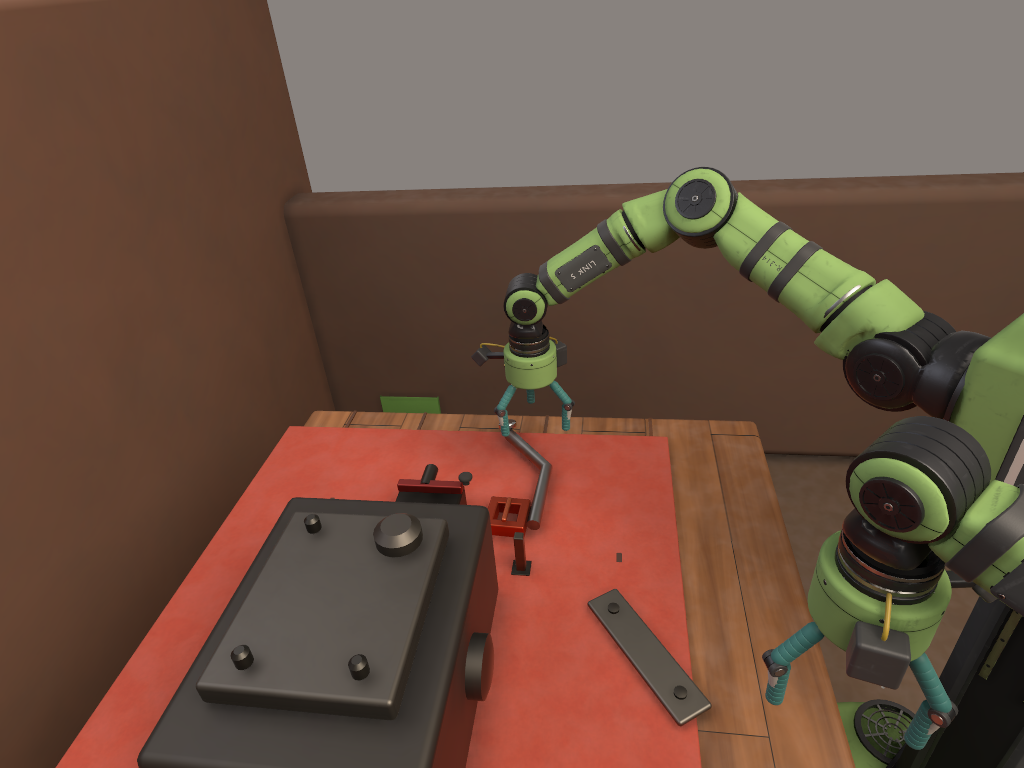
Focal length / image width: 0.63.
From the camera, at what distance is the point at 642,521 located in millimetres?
1037

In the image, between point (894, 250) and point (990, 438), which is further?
point (894, 250)

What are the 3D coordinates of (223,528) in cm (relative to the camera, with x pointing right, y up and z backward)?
(-48.1, -24.1, -108.8)

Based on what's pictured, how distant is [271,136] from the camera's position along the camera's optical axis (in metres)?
1.969

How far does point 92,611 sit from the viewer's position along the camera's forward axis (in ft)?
4.311

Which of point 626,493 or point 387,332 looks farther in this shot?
point 387,332

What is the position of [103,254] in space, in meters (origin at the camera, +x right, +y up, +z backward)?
(-0.830, 0.263, -1.327)

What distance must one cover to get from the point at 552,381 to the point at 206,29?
4.487ft

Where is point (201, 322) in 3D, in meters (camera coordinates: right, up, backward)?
(-0.784, 0.155, -1.648)

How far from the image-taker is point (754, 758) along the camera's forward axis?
0.733 m

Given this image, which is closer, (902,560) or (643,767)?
(902,560)

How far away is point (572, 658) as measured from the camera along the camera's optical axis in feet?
2.771

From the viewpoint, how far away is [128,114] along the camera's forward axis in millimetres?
1388

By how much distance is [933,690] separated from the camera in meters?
0.460

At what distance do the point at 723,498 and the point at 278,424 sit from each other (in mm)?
1447

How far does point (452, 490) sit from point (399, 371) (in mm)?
1350

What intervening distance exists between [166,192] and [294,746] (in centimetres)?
133.8

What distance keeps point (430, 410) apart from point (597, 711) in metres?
1.680

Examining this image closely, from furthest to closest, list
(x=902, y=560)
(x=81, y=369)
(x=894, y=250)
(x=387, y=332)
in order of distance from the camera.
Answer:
(x=387, y=332)
(x=894, y=250)
(x=81, y=369)
(x=902, y=560)

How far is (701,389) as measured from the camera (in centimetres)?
219.7

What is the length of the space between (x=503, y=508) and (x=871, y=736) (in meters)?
0.877

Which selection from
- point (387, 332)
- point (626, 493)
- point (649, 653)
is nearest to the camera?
point (649, 653)

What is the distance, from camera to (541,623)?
89.2 cm
